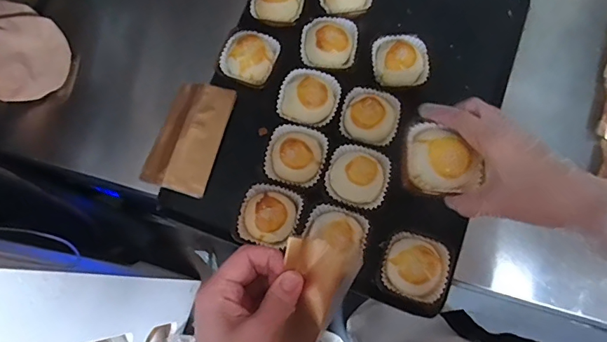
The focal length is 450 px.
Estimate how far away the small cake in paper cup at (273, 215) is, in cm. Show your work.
Edges: (278, 186), (261, 245)
Real span ≈ 6.8 cm
Span in the image = sqrt((278 - 261)^2 + (245 - 186)^2) = 61 px
Distance = focal length * real span / span in the image = 450 * 6.8 / 61 = 50.2 cm
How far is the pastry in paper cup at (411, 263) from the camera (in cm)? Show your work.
Edges: (384, 256), (447, 278)
Real span ≈ 7.0 cm
Span in the image = sqrt((447 - 384)^2 + (278 - 256)^2) = 67 px
Distance = focal length * real span / span in the image = 450 * 7.0 / 67 = 47.0 cm
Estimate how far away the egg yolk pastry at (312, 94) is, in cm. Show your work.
Edges: (277, 96), (340, 96)
Real span ≈ 7.4 cm
Span in the image = 340 - 277 = 63 px
Distance = focal length * real span / span in the image = 450 * 7.4 / 63 = 52.9 cm
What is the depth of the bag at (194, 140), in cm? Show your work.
Edges: (207, 84), (171, 190)
Real span ≈ 13.6 cm
Span in the image = sqrt((207 - 171)^2 + (190 - 84)^2) = 112 px
Distance = focal length * real span / span in the image = 450 * 13.6 / 112 = 54.6 cm
